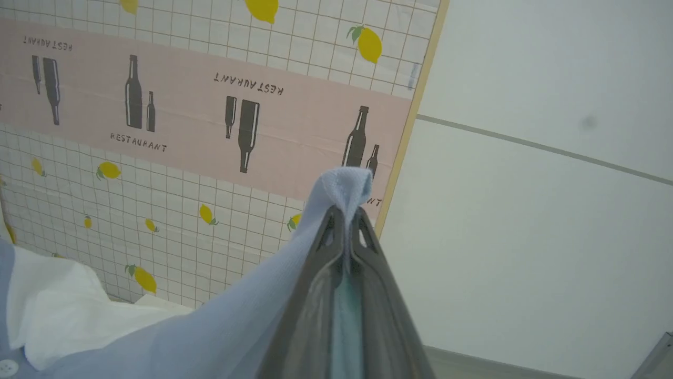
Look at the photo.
**Which is farther from the spot the photo was taken from, the spot at pixel (x=226, y=128) or the spot at pixel (x=128, y=267)?
a) the spot at pixel (x=226, y=128)
b) the spot at pixel (x=128, y=267)**
b

**Can you estimate how far the spot at pixel (x=113, y=148) is from the spot at pixel (x=210, y=223)?
a) 16 cm
b) 7 cm
c) 33 cm**
c

**Is the camera more than 20 cm away from the spot at pixel (x=387, y=48)?
a) Yes
b) No**
a

**Give me the depth of the spot at pixel (x=210, y=223).
a) 16 cm
b) 34 cm
c) 149 cm
d) 71 cm**
d

**Can you tell how far the spot at pixel (x=113, y=148) is from the camera?
a) 68 cm
b) 168 cm
c) 107 cm
d) 264 cm**
a

